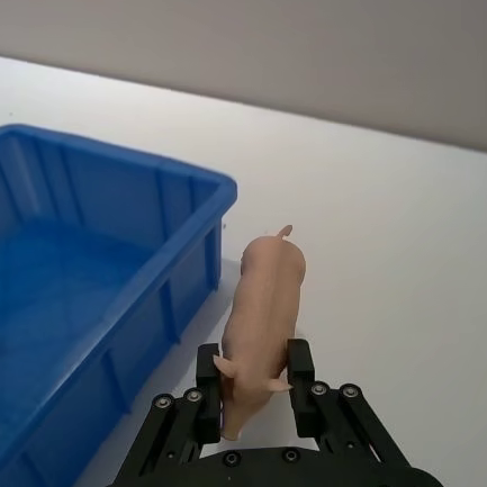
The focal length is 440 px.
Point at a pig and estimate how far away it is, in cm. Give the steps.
Location: (263, 309)
Edges: (241, 432), (274, 236)
Apparent size = √((274 - 241)² + (432 - 236)²) = 199 px
Physical size ≈ 8.1 cm
Depth = focal length · physical size / apparent size = 440 · 8.1 / 199 = 17.9 cm
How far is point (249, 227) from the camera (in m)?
0.34
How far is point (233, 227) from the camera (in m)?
0.34
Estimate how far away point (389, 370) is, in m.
0.25
